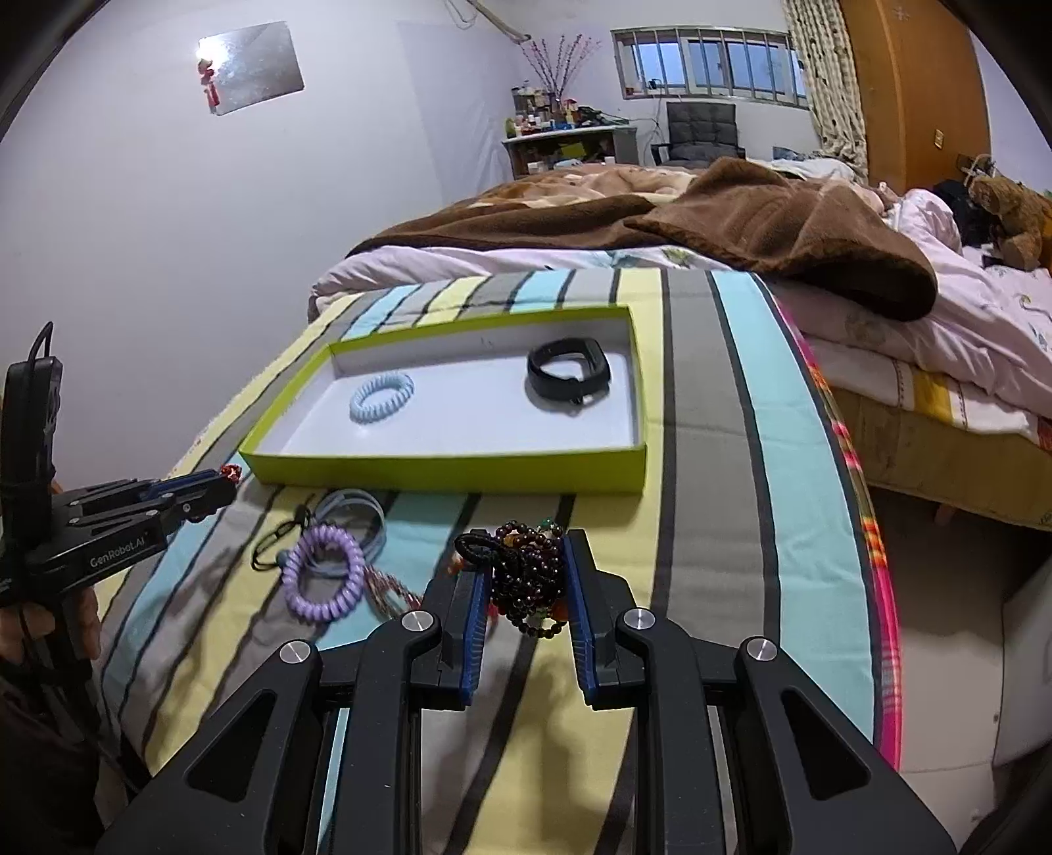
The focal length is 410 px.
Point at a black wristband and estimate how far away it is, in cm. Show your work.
Pixel: (553, 387)
Edges: (530, 382), (607, 362)
Apparent size = sqrt((607 - 530)^2 + (382 - 362)^2) = 80 px
Real size: about 5.3 cm
Distance from the camera = focal length * real size / apparent size = 410 * 5.3 / 80 = 27.2 cm
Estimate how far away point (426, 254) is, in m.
0.69
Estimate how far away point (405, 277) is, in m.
0.69
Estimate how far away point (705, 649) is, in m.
0.07
